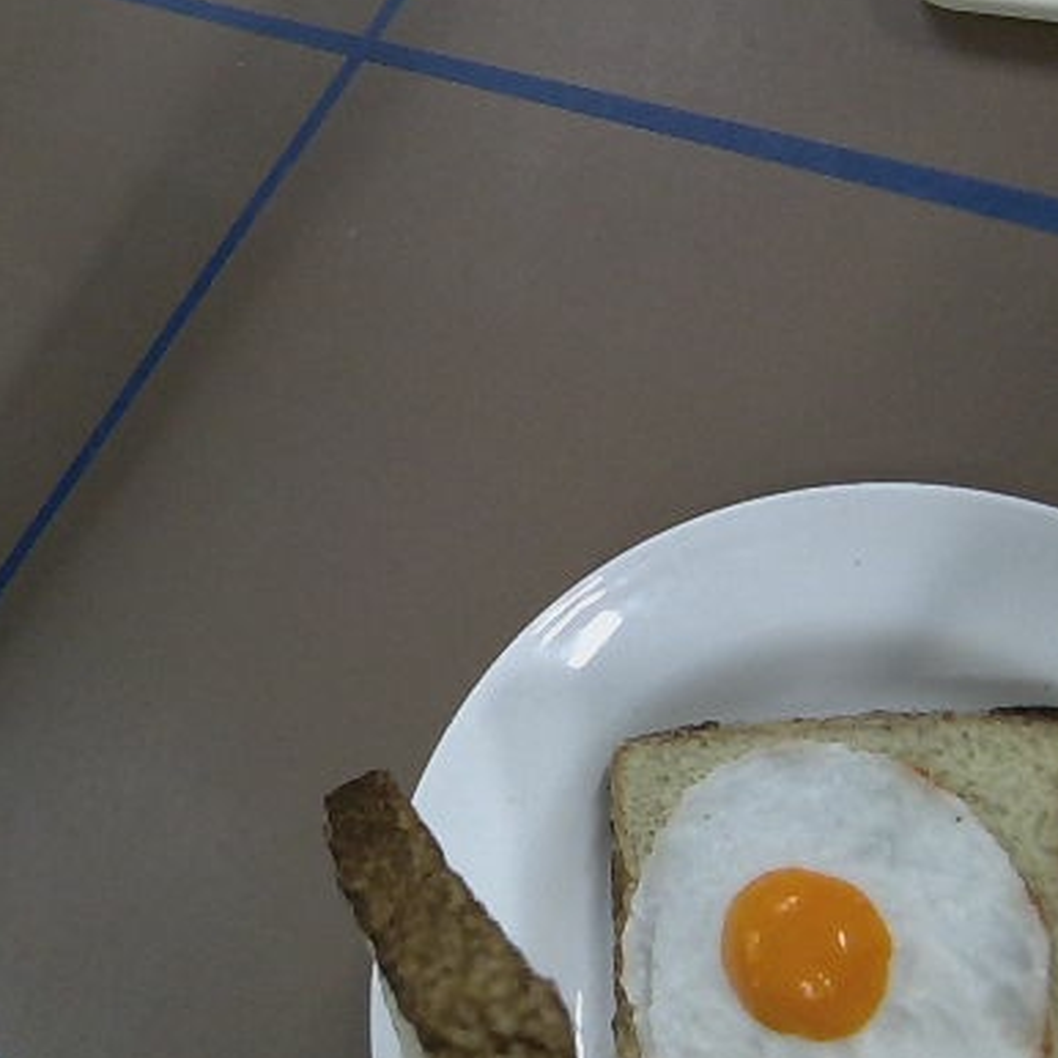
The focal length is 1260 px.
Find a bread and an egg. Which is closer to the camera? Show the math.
Bread: at (491, 1026), depth ≈ 13.8 cm
Egg: at (840, 944), depth ≈ 25.8 cm
Depths: 13.8 < 25.8
Closer to the camera: bread
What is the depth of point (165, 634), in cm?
46.9
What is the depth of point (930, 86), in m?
0.374
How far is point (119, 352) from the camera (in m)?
0.555
